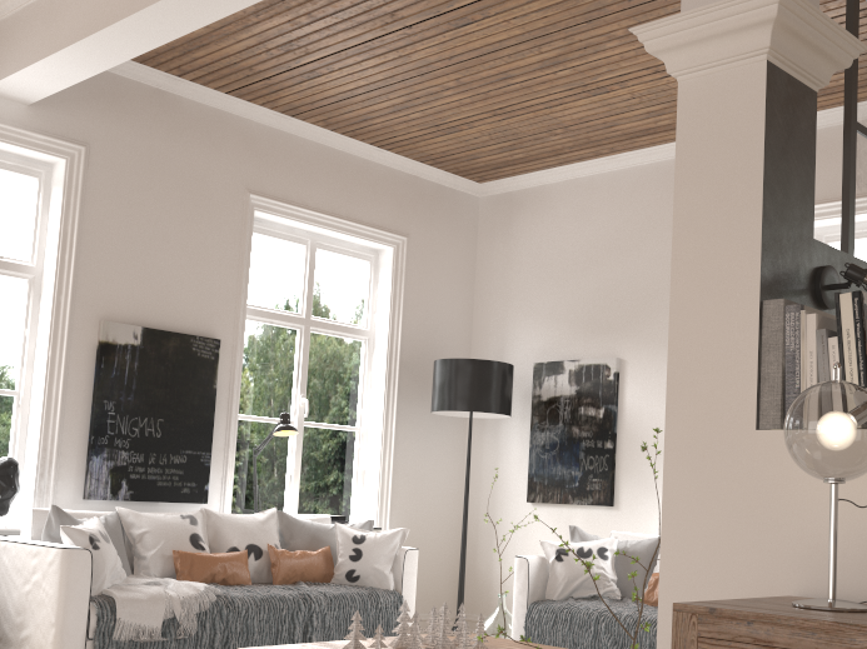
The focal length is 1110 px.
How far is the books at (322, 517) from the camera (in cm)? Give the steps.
Edge pixels: (297, 517), (348, 518)
Real size ≈ 31.2 cm
Size in the image = √((348 - 297)² + (518 - 517)²) = 51 px
Depth = focal length · real size / size in the image = 1110 · 31.2 / 51 = 679.1 cm
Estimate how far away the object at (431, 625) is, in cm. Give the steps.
Edge pixels: (432, 607), (431, 648)
Real size ≈ 17.4 cm
Size in the image = √((432 - 431)² + (648 - 607)²) = 41 px
Depth = focal length · real size / size in the image = 1110 · 17.4 / 41 = 471.1 cm
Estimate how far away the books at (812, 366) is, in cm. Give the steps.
Edge pixels: (789, 304), (788, 408)
Real size ≈ 22.0 cm
Size in the image = √((789 - 788)² + (408 - 304)²) = 104 px
Depth = focal length · real size / size in the image = 1110 · 22.0 / 104 = 234.8 cm
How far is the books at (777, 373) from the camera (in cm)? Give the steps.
Edge pixels: (783, 298), (777, 430)
Real size ≈ 28.1 cm
Size in the image = √((783 - 777)² + (430 - 298)²) = 132 px
Depth = focal length · real size / size in the image = 1110 · 28.1 / 132 = 236.3 cm
